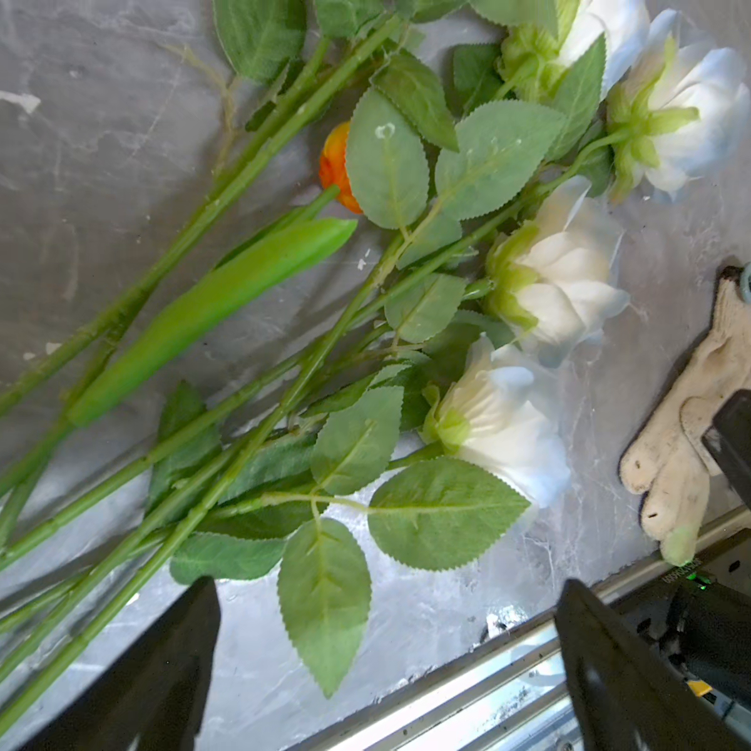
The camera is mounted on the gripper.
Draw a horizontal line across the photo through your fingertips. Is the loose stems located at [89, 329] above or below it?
Above.
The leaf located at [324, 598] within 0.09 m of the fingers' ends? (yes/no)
Yes.
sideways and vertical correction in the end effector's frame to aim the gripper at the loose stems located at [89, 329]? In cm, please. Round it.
10 cm to the left and 3 cm up.
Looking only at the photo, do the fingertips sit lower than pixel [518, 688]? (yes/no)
No.
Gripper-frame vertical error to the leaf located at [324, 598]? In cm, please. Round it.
5 cm down.
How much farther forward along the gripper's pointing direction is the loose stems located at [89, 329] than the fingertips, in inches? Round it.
3 in.
